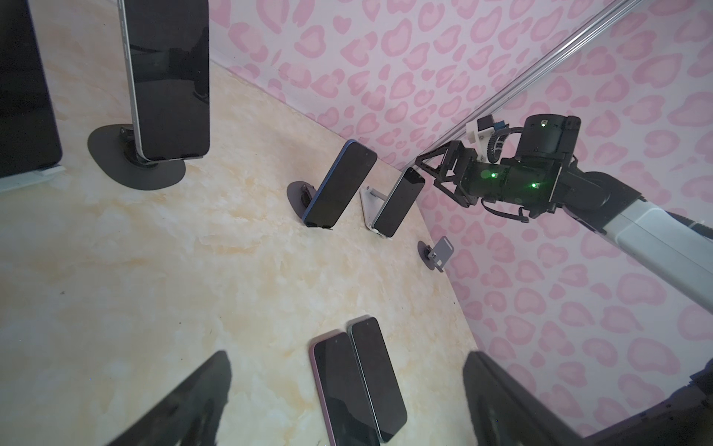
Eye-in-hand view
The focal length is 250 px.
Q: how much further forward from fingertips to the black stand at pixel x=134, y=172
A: 0.21 m forward.
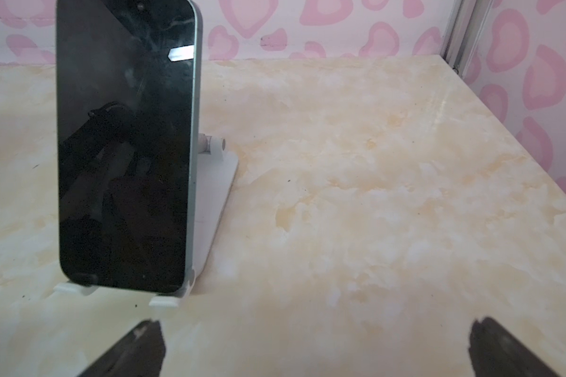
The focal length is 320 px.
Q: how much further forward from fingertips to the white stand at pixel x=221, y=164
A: 0.17 m forward.
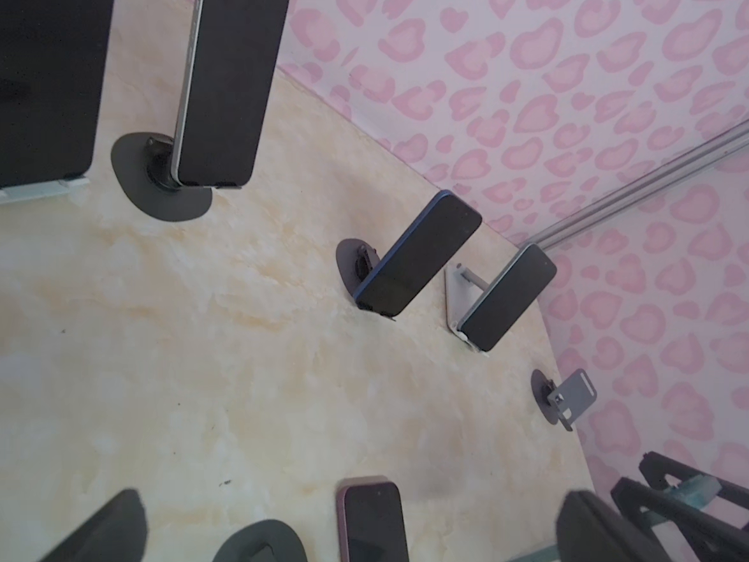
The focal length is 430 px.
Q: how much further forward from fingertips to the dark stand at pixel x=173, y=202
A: 0.29 m forward.
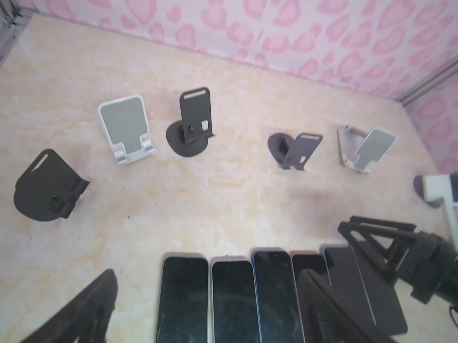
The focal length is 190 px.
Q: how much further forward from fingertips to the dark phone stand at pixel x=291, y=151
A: 0.30 m forward.
